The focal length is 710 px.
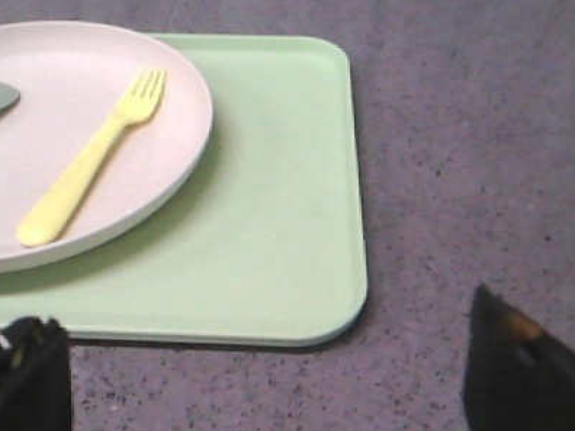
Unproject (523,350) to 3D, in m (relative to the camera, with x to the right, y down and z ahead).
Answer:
(0.031, 0.018, 0.098)

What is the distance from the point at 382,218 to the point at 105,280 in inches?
5.93

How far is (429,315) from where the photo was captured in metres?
0.346

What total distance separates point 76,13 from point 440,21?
0.949ft

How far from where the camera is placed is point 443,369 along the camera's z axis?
0.325 m

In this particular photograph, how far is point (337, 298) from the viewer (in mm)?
347

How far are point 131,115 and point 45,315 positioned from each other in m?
0.153

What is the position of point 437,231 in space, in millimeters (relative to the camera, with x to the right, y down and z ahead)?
(80, 8, 387)

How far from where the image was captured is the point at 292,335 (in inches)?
12.60

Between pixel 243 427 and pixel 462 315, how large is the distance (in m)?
0.117

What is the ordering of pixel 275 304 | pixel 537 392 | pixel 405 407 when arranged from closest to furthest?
pixel 537 392 → pixel 405 407 → pixel 275 304

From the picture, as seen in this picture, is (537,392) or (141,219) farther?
(141,219)

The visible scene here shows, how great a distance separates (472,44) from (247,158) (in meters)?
0.214

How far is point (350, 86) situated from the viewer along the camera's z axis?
46.6cm

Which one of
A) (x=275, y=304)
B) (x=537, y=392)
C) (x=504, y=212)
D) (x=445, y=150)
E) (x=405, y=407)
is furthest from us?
(x=445, y=150)

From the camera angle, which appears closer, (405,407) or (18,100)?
(405,407)

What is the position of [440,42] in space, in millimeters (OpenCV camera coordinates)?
(114, -128, 532)

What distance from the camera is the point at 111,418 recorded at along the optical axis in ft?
0.998

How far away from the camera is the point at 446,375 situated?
32.3 centimetres

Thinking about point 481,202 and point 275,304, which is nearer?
point 275,304

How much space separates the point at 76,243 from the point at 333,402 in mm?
138

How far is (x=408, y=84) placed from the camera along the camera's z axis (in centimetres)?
48.8

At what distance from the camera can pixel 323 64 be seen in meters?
0.499
